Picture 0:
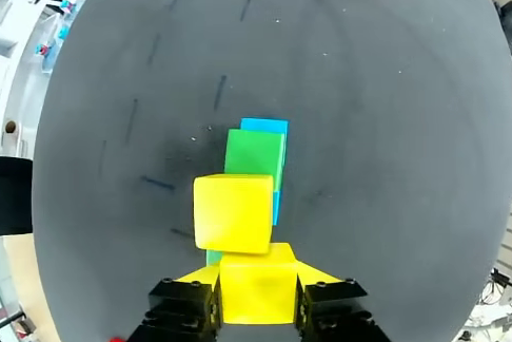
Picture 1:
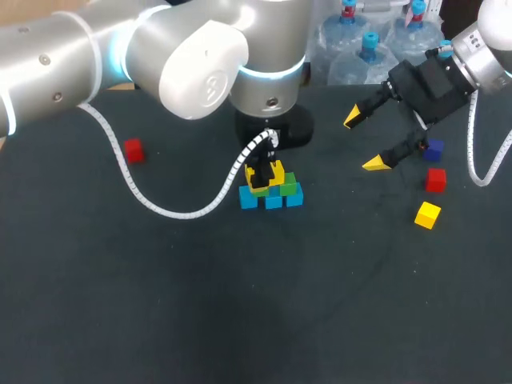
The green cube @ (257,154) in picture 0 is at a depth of 11.4 cm.
